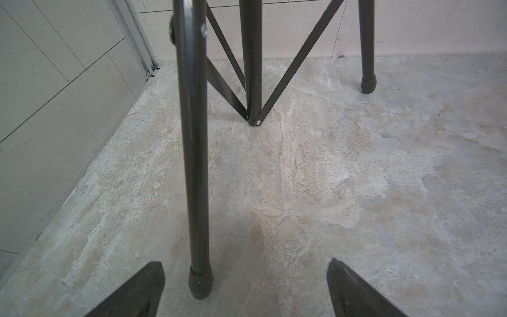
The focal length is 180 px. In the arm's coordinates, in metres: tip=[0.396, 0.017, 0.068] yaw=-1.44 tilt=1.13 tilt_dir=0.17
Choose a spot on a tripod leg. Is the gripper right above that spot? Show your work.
Tripod leg: pixel (191, 32)
Spot straight below the gripper: (252, 281)
Offset right in the picture ≈ -0.014 m
Offset up in the picture ≈ 0.060 m
Picture right, in the arm's axes = (cos(yaw), sin(yaw)) = (cos(-1.44), sin(-1.44)) = (0.130, -0.991)
Picture up, in the arm's axes = (-sin(yaw), cos(yaw)) = (0.991, 0.130)
Move = offset right * picture right + offset up * picture up = -0.014 * (0.130, -0.991) + 0.060 * (0.991, 0.130) = (0.058, 0.022) m
New position = tip + move = (0.396, 0.017) + (0.058, 0.022) = (0.454, 0.039) m
Length of the move = sqrt(0.058^2 + 0.022^2) = 0.062 m
Lined up (within 0.02 m)? 0.062 >= 0.02, so no
